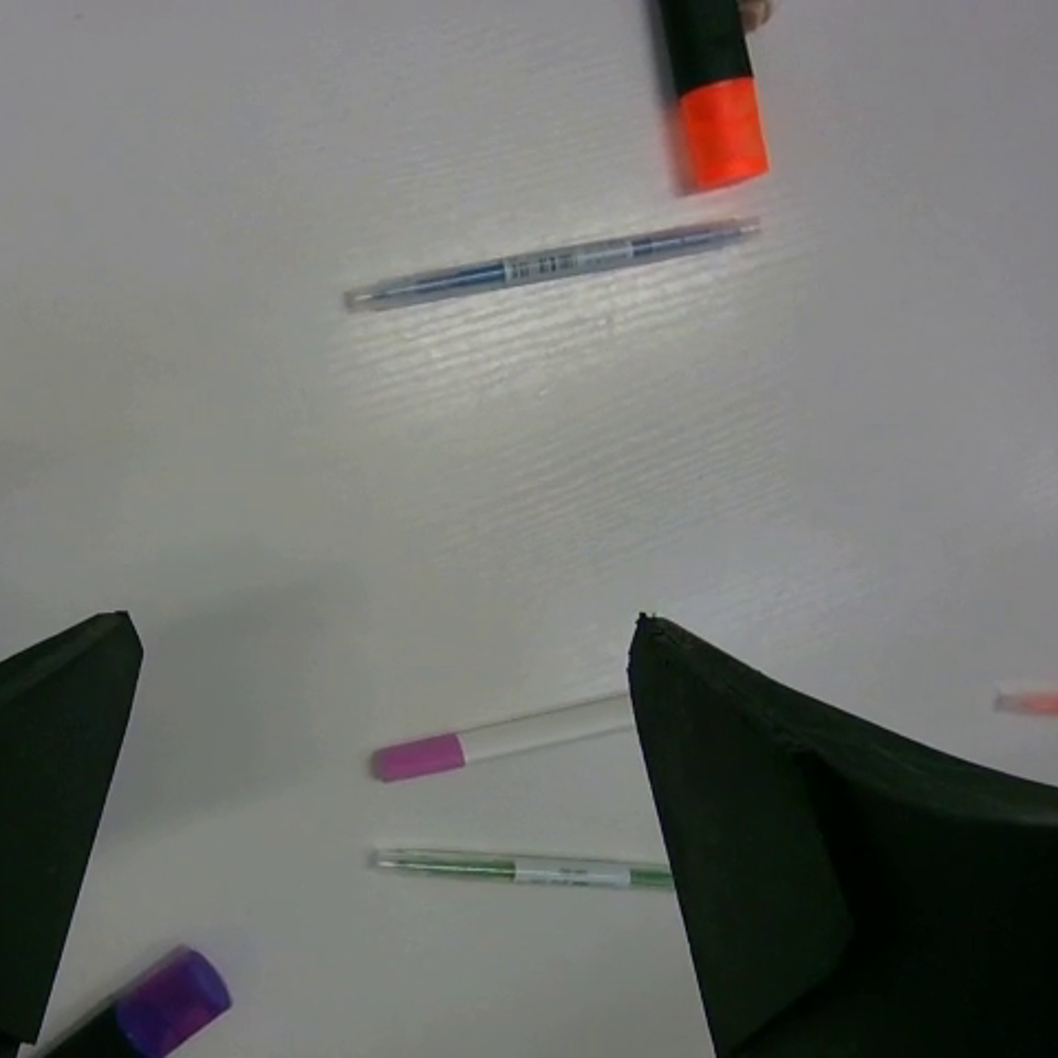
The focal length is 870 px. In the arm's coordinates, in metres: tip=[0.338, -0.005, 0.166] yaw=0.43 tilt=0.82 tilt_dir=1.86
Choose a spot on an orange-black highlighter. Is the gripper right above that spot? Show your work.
Orange-black highlighter: pixel (721, 131)
Where the gripper would land: (322, 556)
Gap right in the image ≈ 0.140 m
Gap up in the image ≈ 0.148 m
Image right, in the arm's axes = (cos(yaw), sin(yaw)) = (cos(0.43), sin(0.43)) = (0.909, 0.417)
Image up, in the arm's axes = (-sin(yaw), cos(yaw)) = (-0.417, 0.909)
Move = gap right · image right + gap up · image up = 0.140 · (0.909, 0.417) + 0.148 · (-0.417, 0.909) = (0.066, 0.193) m
New position = tip + move = (0.338, -0.005) + (0.066, 0.193) = (0.404, 0.188) m
Length of the move = √(0.066² + 0.193²) = 0.204 m
Lined up (within 0.02 m)? 0.204 ≥ 0.02, so no
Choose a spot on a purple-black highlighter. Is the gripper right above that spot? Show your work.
Purple-black highlighter: pixel (181, 992)
Where the gripper would land: (322, 556)
Gap right in the image ≈ -0.051 m
Gap up in the image ≈ -0.153 m
Image right, in the arm's axes = (cos(yaw), sin(yaw)) = (cos(0.43), sin(0.43)) = (0.909, 0.417)
Image up, in the arm's axes = (-sin(yaw), cos(yaw)) = (-0.417, 0.909)
Move = gap right · image right + gap up · image up = -0.051 · (0.909, 0.417) + (-0.153) · (-0.417, 0.909) = (0.017, -0.160) m
New position = tip + move = (0.338, -0.005) + (0.017, -0.160) = (0.355, -0.165) m
Length of the move = √(0.017² + (-0.160)²) = 0.161 m
Lined up (within 0.02 m)? 0.161 ≥ 0.02, so no
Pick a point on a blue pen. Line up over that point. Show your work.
Blue pen: pixel (609, 254)
Where the gripper would land: (322, 556)
Gap right in the image ≈ 0.103 m
Gap up in the image ≈ 0.108 m
Image right, in the arm's axes = (cos(yaw), sin(yaw)) = (cos(0.43), sin(0.43)) = (0.909, 0.417)
Image up, in the arm's axes = (-sin(yaw), cos(yaw)) = (-0.417, 0.909)
Move = gap right · image right + gap up · image up = 0.103 · (0.909, 0.417) + 0.108 · (-0.417, 0.909) = (0.049, 0.141) m
New position = tip + move = (0.338, -0.005) + (0.049, 0.141) = (0.387, 0.136) m
Length of the move = √(0.049² + 0.141²) = 0.149 m
Lined up before the move (within 0.02 m)? 0.149 ≥ 0.02, so no
